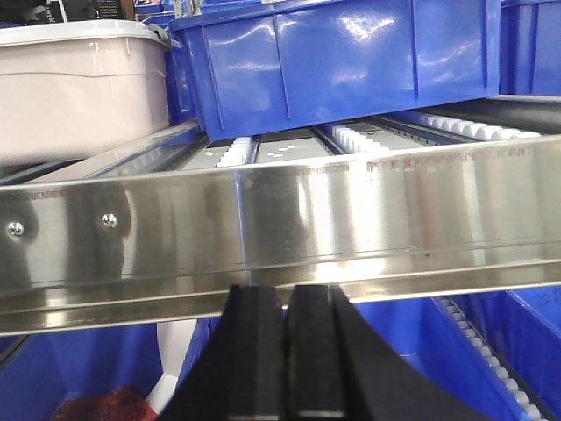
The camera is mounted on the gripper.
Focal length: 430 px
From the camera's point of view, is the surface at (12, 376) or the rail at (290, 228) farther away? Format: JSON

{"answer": "surface at (12, 376)"}

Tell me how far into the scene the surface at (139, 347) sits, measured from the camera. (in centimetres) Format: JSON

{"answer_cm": 94.2}

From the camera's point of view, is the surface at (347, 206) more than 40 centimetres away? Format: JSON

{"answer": false}

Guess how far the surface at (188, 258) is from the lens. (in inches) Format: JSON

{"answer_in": 10.7}

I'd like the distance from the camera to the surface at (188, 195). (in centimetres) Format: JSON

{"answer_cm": 26.0}

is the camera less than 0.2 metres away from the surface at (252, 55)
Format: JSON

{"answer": false}

